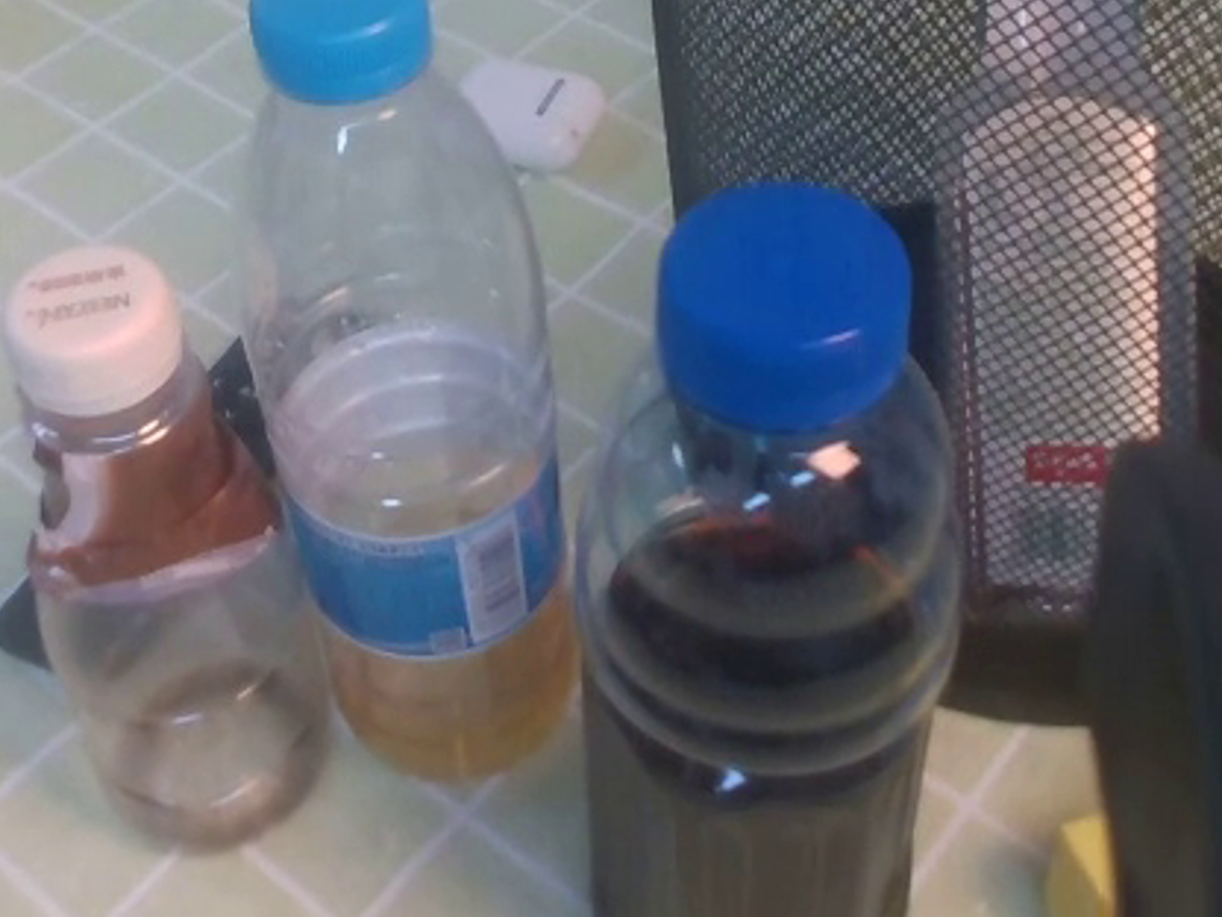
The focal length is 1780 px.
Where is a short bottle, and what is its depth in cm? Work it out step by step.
Position in the image: (160, 556)
Edges: (30, 574), (280, 518)
Apparent size = sqrt((280 - 30)**2 + (574 - 518)**2) = 256 px
True size ~ 5.2 cm
Depth = focal length * true size / apparent size = 1780 * 5.2 / 256 = 36.2 cm
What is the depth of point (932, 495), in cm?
31.5
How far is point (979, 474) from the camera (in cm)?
39.5
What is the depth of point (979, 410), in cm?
38.3
